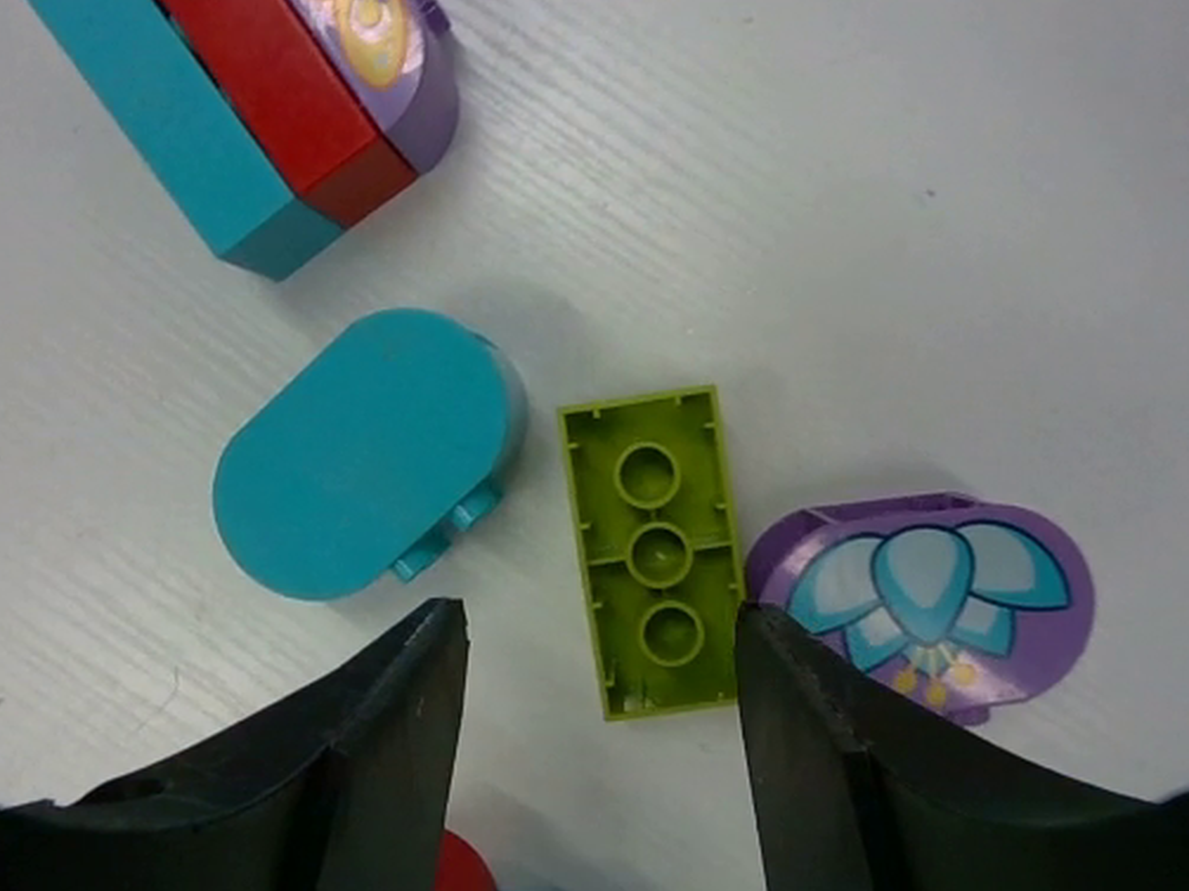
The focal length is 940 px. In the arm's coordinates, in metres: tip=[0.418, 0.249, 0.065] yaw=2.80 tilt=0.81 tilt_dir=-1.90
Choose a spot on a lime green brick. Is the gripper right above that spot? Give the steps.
Lime green brick: pixel (648, 480)
Spot straight below the gripper: (602, 584)
Gap right in the image ≈ 0.009 m
Gap up in the image ≈ 0.021 m
Image right, in the arm's axes = (cos(yaw), sin(yaw)) = (cos(2.80), sin(2.80)) = (-0.942, 0.335)
Image up, in the arm's axes = (-sin(yaw), cos(yaw)) = (-0.335, -0.942)
Move = gap right · image right + gap up · image up = 0.009 · (-0.942, 0.335) + 0.021 · (-0.335, -0.942) = (-0.016, -0.017) m
Goal = tip + move = (0.418, 0.249) + (-0.016, -0.017) = (0.402, 0.232) m
Distance to move = √((-0.016)² + (-0.017)²) = 0.023 m
Lined up (within 0.02 m)? 0.023 ≥ 0.02, so no
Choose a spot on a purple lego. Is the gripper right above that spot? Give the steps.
Purple lego: pixel (953, 594)
Spot straight below the gripper: (602, 584)
Gap right in the image ≈ 0.066 m
Gap up in the image ≈ 0.000 m
Image right, in the arm's axes = (cos(yaw), sin(yaw)) = (cos(2.80), sin(2.80)) = (-0.942, 0.335)
Image up, in the arm's axes = (-sin(yaw), cos(yaw)) = (-0.335, -0.942)
Move = gap right · image right + gap up · image up = 0.066 · (-0.942, 0.335) + 0.000 · (-0.335, -0.942) = (-0.062, 0.022) m
Goal = tip + move = (0.418, 0.249) + (-0.062, 0.022) = (0.356, 0.271) m
Distance to move = √((-0.062)² + 0.022²) = 0.066 m
Lined up (within 0.02 m)? 0.066 ≥ 0.02, so no
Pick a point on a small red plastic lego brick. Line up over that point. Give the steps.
Small red plastic lego brick: pixel (265, 62)
Spot straight below the gripper: (602, 584)
Gap right in the image ≈ -0.062 m
Gap up in the image ≈ 0.099 m
Image right, in the arm's axes = (cos(yaw), sin(yaw)) = (cos(2.80), sin(2.80)) = (-0.942, 0.335)
Image up, in the arm's axes = (-sin(yaw), cos(yaw)) = (-0.335, -0.942)
Move = gap right · image right + gap up · image up = -0.062 · (-0.942, 0.335) + 0.099 · (-0.335, -0.942) = (0.025, -0.114) m
Goal = tip + move = (0.418, 0.249) + (0.025, -0.114) = (0.443, 0.135) m
Distance to move = √(0.025² + (-0.114)²) = 0.117 m
Lined up before moving (within 0.02 m)? 0.117 ≥ 0.02, so no
